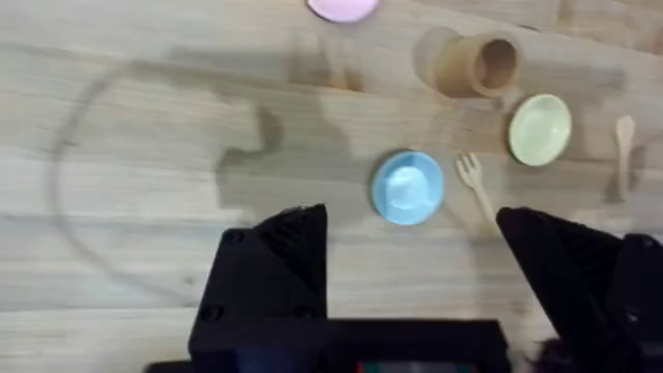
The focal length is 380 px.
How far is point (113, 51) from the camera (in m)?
0.307
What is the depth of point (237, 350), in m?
0.096
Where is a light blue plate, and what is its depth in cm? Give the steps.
Position in the image: (408, 179)
Edges: (407, 151), (407, 224)
Size in pixels = 224 - 151 = 73 px
Actual size ≈ 7.7 cm
Distance from the camera = focal length * actual size / size in pixels = 380 * 7.7 / 73 = 40.1 cm
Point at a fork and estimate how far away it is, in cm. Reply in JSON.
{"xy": [468, 165], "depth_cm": 41.9}
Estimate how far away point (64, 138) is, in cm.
31.1
